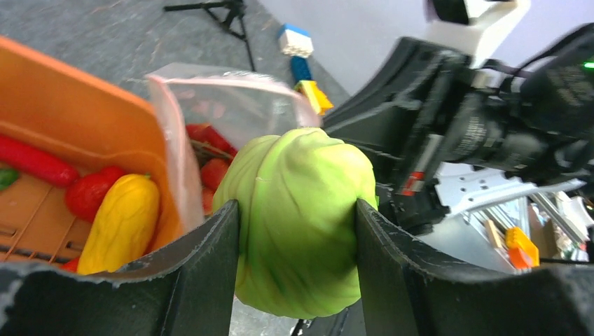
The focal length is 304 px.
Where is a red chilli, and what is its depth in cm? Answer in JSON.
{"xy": [35, 159], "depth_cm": 28.6}
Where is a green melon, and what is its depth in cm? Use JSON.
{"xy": [297, 232], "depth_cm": 12.9}
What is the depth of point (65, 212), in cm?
30.6
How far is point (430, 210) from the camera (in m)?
0.457
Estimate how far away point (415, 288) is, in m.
0.066
